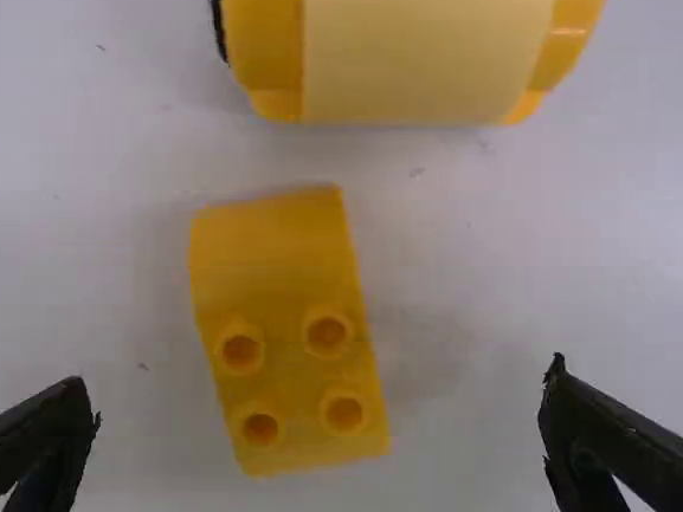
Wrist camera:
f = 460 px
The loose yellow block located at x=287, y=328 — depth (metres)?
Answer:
0.087 m
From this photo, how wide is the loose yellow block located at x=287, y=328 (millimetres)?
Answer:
31 mm
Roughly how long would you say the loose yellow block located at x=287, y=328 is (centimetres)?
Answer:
5.7 cm
